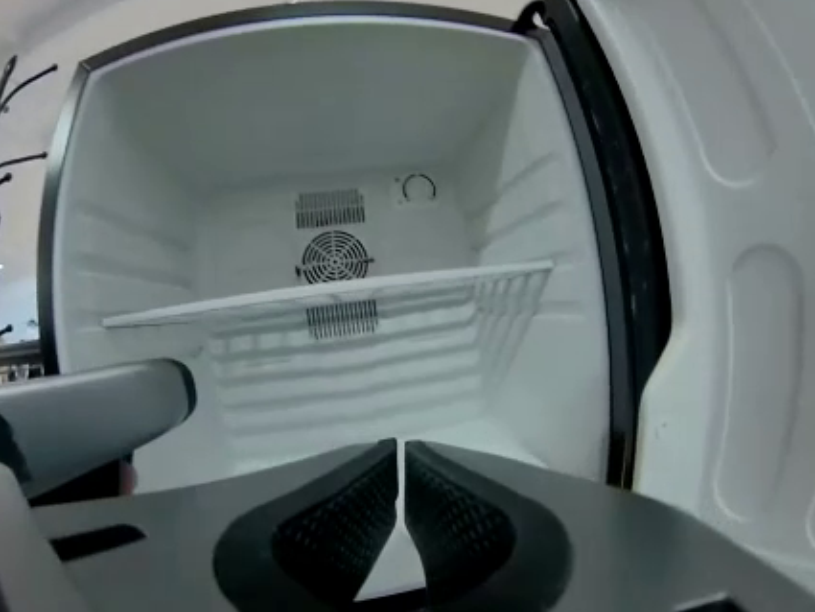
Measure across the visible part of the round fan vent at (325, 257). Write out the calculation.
Actual size ≈ 8.8 cm
Opposite edges: (302, 257), (369, 257)
Apparent size = 369 - 302 = 67 px
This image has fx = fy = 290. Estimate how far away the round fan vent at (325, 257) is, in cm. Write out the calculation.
Depth = focal length · actual size / apparent size = 290 · 8.8 / 67 = 38.1 cm
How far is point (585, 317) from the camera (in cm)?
20.8
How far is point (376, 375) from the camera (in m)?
0.374
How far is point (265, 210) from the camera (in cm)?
36.4
